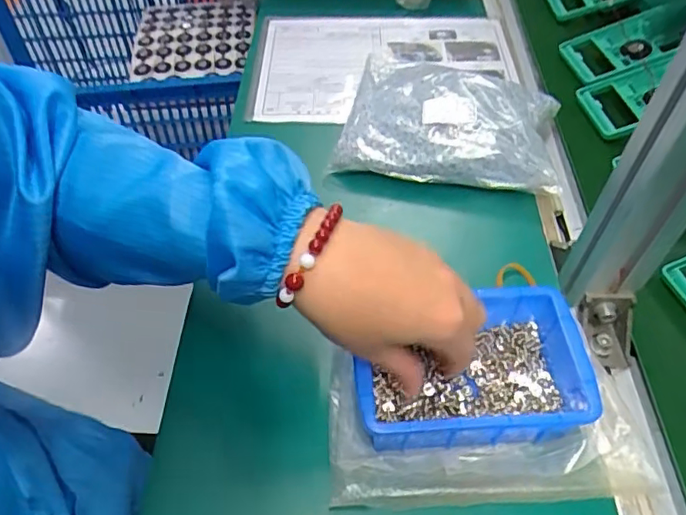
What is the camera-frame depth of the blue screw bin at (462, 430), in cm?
37.5
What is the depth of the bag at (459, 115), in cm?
56.6
